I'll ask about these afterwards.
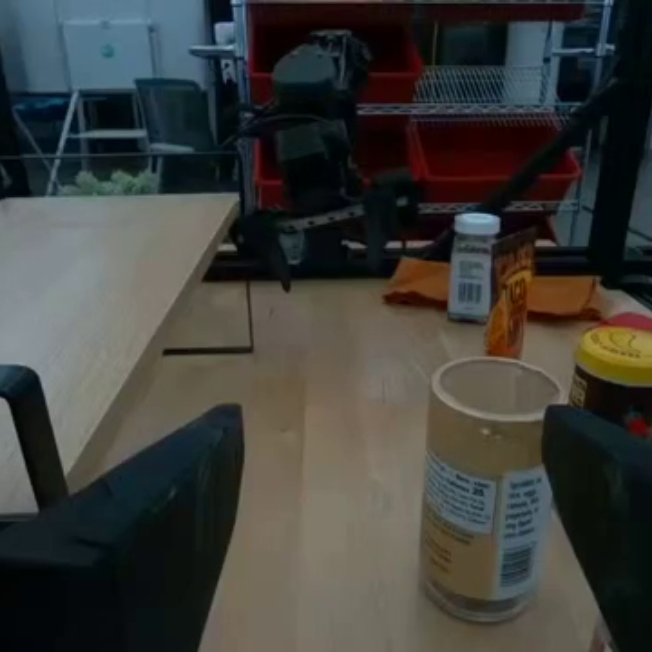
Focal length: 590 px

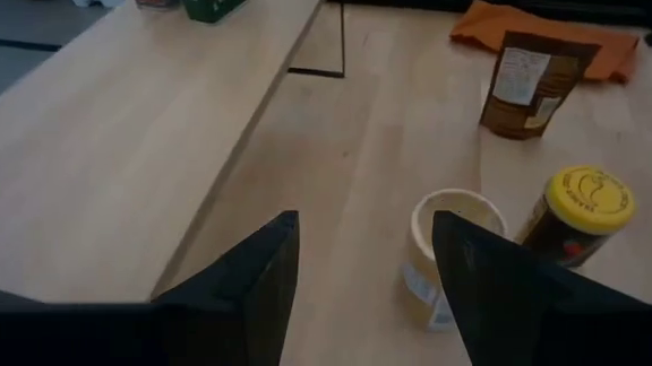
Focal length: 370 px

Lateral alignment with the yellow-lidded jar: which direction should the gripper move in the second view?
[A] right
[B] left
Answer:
[A] right
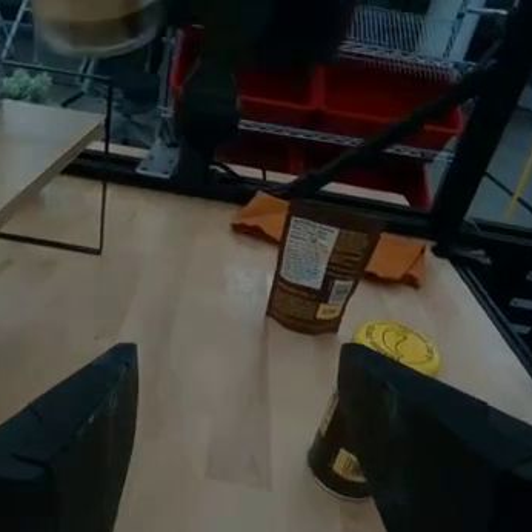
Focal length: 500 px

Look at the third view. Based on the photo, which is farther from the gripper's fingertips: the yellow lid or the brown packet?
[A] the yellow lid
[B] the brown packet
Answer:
[B] the brown packet
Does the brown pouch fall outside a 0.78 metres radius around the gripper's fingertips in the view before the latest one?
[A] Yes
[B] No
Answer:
[B] No
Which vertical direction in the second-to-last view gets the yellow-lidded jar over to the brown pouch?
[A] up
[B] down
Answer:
[A] up
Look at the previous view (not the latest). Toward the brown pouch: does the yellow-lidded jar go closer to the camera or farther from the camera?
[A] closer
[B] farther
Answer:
[B] farther
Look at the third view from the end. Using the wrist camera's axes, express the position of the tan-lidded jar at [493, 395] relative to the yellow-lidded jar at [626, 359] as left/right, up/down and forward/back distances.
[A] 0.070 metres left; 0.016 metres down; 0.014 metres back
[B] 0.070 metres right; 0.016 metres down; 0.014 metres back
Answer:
[A] 0.070 metres left; 0.016 metres down; 0.014 metres back
